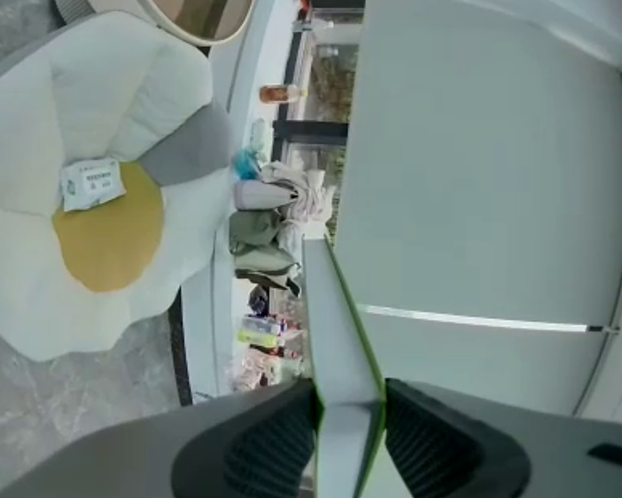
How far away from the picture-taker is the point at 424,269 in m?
1.04

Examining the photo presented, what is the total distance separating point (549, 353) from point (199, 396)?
6.469ft

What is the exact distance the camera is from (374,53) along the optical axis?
101.5 centimetres

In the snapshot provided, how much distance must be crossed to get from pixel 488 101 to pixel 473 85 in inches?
4.26

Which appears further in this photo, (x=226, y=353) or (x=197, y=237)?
(x=226, y=353)

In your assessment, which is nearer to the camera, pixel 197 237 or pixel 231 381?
pixel 197 237

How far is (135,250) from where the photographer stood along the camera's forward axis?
70.4 cm

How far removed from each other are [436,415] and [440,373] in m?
1.32

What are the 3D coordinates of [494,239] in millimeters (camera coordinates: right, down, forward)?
(864, -58, 954)

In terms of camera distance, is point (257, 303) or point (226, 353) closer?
point (226, 353)

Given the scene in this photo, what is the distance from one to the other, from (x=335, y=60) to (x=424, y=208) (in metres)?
1.26

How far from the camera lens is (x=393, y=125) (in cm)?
102.5

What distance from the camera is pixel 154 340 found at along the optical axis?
105.5 centimetres

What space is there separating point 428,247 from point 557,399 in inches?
53.67

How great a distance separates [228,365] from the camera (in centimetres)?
107.2

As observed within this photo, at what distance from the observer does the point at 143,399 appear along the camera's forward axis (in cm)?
94.6

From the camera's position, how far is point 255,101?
1.00 meters

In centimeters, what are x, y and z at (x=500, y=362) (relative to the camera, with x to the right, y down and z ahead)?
(99.9, 60.7, 96.8)

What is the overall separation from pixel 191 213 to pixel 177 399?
107.3 cm

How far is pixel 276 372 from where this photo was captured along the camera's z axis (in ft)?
3.66

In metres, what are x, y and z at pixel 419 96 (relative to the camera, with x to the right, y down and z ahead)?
(0.490, -0.741, 0.986)
